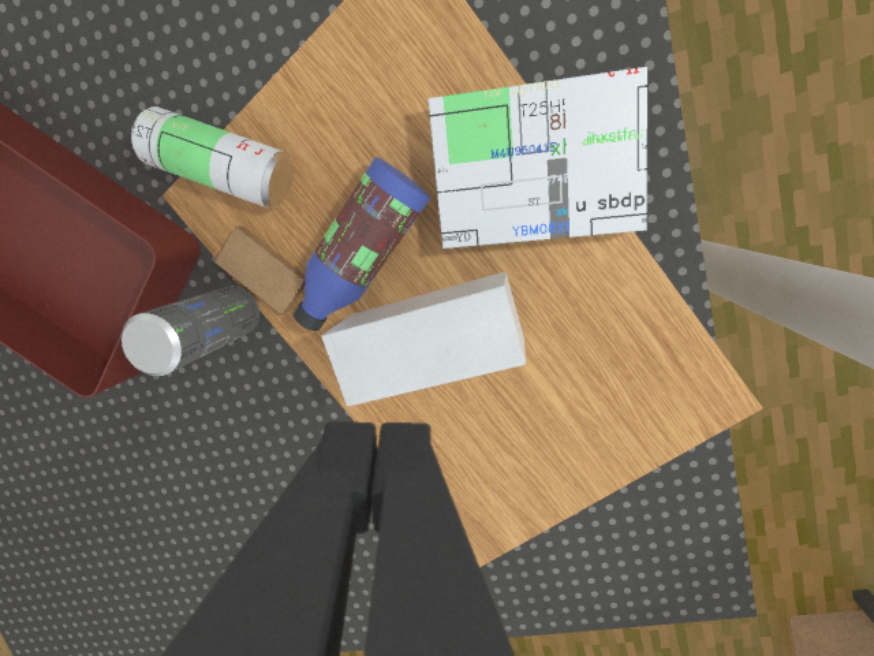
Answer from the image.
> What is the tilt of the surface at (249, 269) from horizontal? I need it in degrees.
~0°.
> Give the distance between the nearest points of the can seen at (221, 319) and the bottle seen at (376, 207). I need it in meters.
~0.051 metres.
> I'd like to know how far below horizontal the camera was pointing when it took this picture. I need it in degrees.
~73°.
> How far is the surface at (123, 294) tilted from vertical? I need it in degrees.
~90°.
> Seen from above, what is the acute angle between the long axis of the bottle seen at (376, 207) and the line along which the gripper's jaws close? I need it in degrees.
~55°.
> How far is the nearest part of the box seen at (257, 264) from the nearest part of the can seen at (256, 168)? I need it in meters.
~0.032 metres.
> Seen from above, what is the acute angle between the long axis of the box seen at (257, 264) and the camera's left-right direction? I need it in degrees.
~38°.
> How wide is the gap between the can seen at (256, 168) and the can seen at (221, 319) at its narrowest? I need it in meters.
~0.093 metres.
